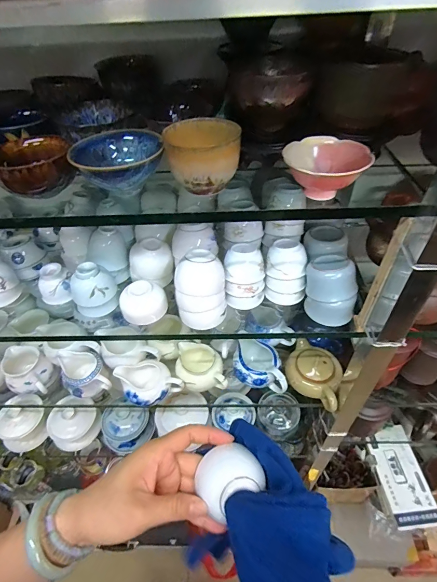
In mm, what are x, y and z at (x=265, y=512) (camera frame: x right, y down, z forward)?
(38, 180, 268)

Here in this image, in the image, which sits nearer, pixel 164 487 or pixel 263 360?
pixel 164 487

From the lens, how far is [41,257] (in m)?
0.509

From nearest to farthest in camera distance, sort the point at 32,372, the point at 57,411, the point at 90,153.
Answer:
the point at 90,153 < the point at 32,372 < the point at 57,411

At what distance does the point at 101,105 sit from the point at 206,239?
0.659 ft

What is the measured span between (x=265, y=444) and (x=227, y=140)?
10.67 inches

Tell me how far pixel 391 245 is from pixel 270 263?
0.143 m

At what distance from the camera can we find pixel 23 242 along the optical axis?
49.2cm

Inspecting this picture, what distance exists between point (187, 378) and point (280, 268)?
25.7 centimetres

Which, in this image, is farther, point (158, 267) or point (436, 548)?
point (436, 548)

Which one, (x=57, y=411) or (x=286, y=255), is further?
(x=57, y=411)

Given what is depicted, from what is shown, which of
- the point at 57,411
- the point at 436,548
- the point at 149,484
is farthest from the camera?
the point at 436,548

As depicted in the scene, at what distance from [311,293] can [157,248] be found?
0.212 metres

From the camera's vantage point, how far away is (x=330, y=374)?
0.543 m

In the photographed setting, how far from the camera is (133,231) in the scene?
0.509 m

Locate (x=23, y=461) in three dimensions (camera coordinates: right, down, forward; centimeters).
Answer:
(-57.4, 50.4, 96.8)

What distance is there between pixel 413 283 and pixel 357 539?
875 mm

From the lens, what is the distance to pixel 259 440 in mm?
303

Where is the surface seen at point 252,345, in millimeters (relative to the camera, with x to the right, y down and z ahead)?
(63, 101, 608)

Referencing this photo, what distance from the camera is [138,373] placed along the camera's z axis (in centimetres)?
57.2

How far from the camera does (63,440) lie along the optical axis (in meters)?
0.641

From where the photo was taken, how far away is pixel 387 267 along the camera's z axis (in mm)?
339

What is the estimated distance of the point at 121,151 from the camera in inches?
12.90
